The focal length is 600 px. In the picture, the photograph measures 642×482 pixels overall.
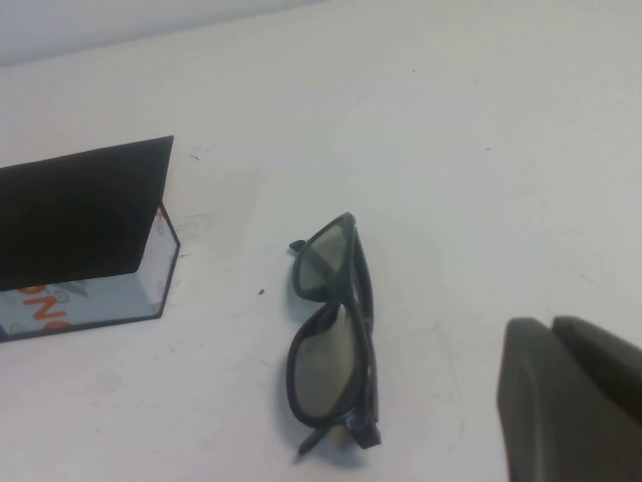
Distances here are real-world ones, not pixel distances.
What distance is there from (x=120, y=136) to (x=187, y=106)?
67mm

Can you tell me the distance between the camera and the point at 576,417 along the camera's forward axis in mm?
80

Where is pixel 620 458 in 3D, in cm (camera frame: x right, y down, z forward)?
(3.5, 2.4, 6.9)

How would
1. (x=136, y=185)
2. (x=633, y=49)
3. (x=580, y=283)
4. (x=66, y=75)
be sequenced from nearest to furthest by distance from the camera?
(x=580, y=283)
(x=136, y=185)
(x=633, y=49)
(x=66, y=75)

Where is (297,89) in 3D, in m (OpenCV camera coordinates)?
(-0.014, -0.145, 0.555)

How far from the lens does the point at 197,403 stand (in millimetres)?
297

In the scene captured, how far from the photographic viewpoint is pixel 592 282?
1.016 ft

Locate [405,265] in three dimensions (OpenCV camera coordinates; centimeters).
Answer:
(5.3, 1.0, 34.4)

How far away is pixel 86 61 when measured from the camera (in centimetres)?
72.4

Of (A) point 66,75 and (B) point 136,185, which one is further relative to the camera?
(A) point 66,75

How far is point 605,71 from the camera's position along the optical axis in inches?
18.74

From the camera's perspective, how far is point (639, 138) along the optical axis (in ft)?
1.311

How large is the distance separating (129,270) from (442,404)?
0.175 m

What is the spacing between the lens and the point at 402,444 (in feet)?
0.850

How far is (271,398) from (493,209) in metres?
0.179

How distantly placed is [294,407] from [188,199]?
216 mm

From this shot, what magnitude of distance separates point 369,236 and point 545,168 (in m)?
0.125

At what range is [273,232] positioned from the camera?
15.47 inches

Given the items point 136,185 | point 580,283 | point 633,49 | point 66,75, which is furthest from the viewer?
point 66,75

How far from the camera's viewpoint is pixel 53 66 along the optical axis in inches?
28.84

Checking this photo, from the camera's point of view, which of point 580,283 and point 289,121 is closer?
point 580,283

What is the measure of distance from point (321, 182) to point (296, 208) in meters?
0.033

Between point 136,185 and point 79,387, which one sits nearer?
point 79,387
